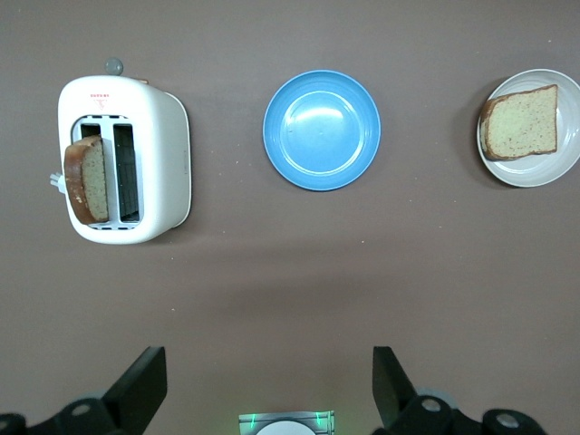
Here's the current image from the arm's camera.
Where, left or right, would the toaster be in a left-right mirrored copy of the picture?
Right.
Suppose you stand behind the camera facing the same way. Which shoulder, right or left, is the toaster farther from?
Right.
